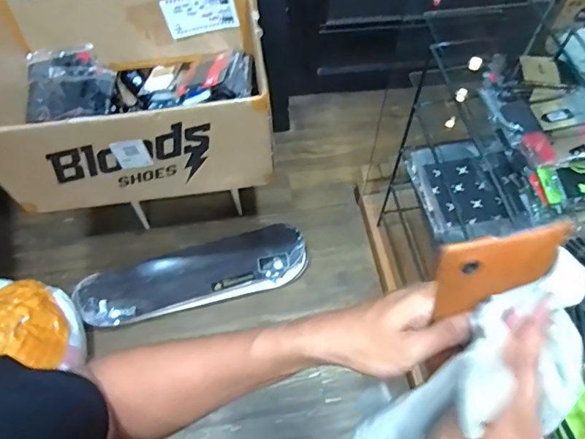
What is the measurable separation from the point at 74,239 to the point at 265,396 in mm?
904

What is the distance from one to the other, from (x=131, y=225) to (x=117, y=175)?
1.855ft

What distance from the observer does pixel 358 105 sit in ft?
6.38

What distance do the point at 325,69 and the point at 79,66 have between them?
90.8 centimetres

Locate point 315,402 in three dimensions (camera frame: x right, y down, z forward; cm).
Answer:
(7.2, 55.9, 139.2)

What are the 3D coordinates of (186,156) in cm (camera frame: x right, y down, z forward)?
(-26.3, -15.6, 117.1)

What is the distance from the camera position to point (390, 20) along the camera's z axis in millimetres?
1724

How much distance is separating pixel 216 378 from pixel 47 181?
1006mm

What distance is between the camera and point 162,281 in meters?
1.60

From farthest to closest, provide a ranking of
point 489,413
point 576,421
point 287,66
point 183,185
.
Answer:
point 287,66 > point 183,185 > point 576,421 > point 489,413

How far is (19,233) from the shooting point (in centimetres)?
166.1

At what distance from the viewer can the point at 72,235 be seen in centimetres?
170.4

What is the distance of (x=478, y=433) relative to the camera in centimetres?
29.7

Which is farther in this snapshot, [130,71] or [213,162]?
[130,71]

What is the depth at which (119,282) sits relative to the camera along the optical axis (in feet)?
5.24

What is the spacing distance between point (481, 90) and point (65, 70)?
44.54 inches

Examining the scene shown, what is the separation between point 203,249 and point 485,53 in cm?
109.4

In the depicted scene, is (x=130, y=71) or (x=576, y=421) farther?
(x=130, y=71)

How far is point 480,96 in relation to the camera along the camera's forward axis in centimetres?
108.3

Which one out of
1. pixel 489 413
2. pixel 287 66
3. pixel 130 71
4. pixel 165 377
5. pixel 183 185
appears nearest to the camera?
pixel 489 413

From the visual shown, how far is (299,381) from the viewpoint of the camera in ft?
4.62

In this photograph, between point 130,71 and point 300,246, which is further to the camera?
point 300,246

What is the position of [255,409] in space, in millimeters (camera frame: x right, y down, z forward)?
(-108, 569, 1375)
